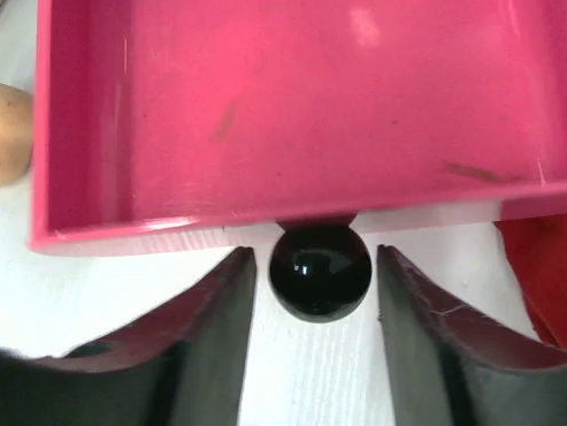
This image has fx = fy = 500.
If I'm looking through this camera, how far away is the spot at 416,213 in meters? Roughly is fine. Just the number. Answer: 0.15
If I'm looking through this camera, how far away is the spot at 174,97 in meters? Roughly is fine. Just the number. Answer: 0.18
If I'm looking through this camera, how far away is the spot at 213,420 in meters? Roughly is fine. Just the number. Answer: 0.09
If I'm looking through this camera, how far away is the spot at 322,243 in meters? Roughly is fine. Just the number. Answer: 0.13
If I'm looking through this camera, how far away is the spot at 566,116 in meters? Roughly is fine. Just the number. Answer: 0.15
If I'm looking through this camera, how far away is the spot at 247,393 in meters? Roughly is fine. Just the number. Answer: 0.23
